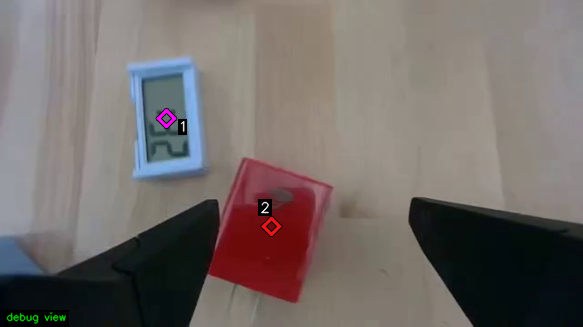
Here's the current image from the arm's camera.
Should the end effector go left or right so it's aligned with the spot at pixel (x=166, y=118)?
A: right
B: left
B
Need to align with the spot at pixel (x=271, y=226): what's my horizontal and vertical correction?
Left: 0.7 inches, down: 0.7 inches
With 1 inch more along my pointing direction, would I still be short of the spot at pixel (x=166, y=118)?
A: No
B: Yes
B
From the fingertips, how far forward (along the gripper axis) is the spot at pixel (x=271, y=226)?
0.8 inches
